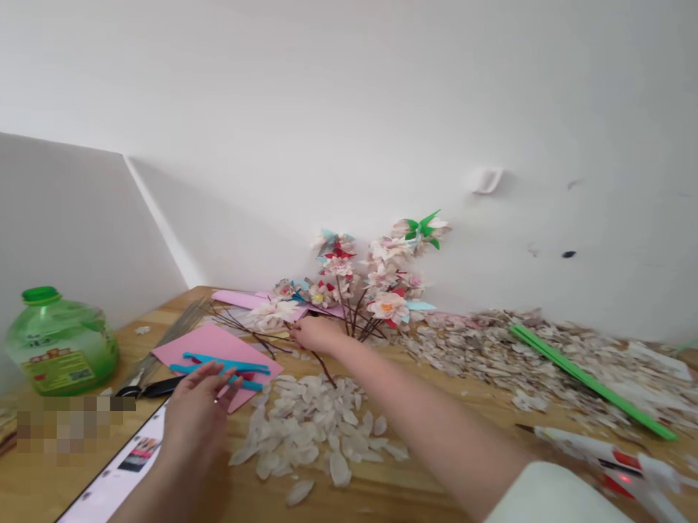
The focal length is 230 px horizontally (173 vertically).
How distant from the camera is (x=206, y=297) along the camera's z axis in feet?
1.863

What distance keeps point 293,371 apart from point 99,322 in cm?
30.9

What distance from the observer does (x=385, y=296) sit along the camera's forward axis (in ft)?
1.431

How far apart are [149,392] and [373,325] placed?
1.247 feet

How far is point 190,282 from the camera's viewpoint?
608 mm

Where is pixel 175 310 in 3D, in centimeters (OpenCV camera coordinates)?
(-40.5, 15.4, 49.6)

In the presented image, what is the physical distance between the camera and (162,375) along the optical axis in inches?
13.07

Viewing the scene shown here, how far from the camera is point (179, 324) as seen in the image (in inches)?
17.91

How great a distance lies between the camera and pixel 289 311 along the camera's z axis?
39.4 centimetres

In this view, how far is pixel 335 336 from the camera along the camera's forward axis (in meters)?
0.318

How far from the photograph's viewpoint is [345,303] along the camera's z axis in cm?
51.7

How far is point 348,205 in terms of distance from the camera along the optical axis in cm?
138.5

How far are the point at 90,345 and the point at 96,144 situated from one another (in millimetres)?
760

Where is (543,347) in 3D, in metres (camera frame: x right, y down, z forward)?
(0.396, 0.235, 0.525)

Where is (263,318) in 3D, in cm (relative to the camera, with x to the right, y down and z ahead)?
(-14.3, 12.5, 37.0)

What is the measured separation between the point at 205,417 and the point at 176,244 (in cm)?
55.7

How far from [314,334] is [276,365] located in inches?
5.62

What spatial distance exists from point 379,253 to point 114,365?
477 mm
